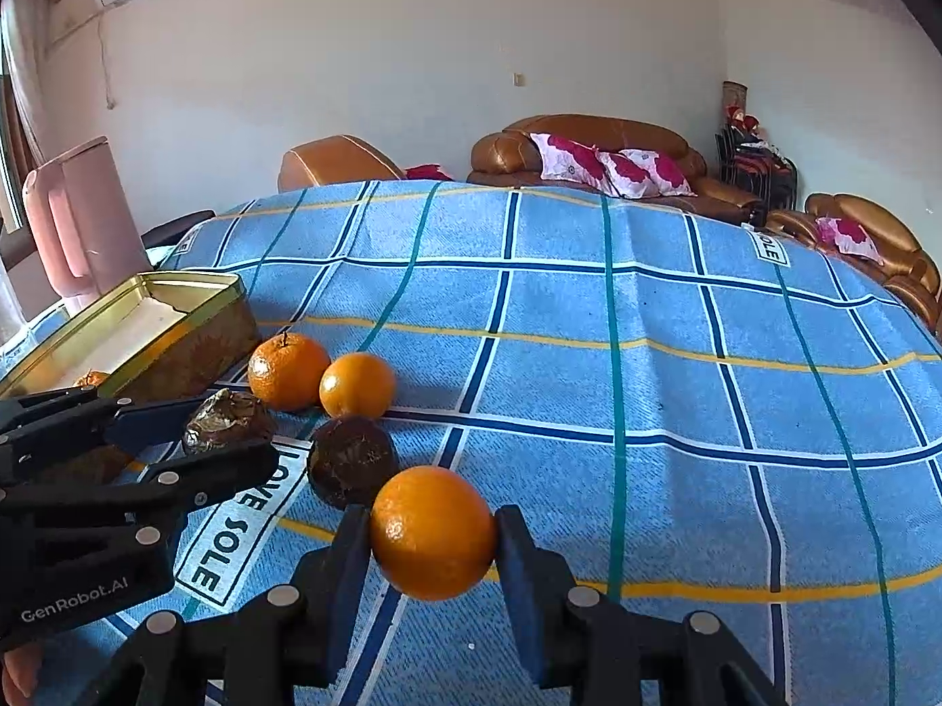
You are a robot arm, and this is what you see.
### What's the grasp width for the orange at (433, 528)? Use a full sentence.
A gripper closing on the orange at (433, 528) needs an opening of about 1.3 inches.

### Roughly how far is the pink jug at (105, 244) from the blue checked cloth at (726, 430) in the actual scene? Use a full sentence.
The distance of the pink jug at (105, 244) from the blue checked cloth at (726, 430) is about 23.9 inches.

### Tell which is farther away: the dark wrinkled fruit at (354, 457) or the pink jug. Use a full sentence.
Checking the dark wrinkled fruit at (354, 457) against the pink jug, the farther from the camera turns out to be the pink jug.

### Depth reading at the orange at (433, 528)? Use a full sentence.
From where the picture was taken, the orange at (433, 528) is about 4.0 inches away.

